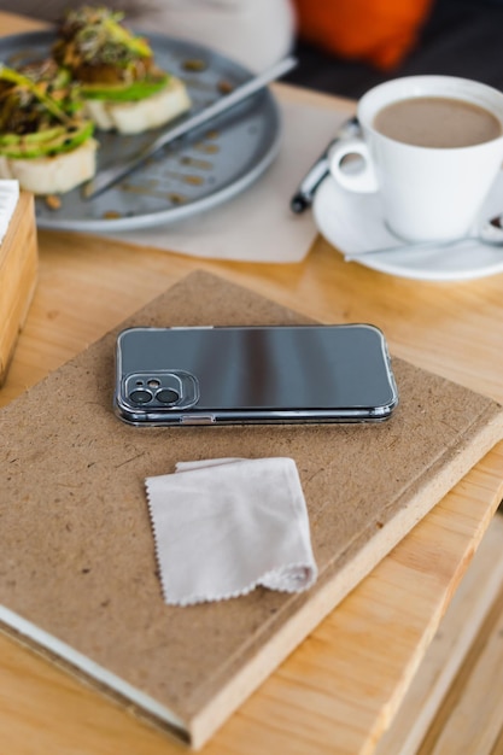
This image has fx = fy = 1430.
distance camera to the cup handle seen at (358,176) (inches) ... 36
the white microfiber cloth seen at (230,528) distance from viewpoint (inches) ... 28
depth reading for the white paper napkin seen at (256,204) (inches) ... 39
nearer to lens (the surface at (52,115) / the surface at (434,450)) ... surface at (434,450)
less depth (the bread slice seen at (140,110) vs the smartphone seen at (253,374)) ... smartphone
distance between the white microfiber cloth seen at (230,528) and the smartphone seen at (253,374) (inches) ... 4
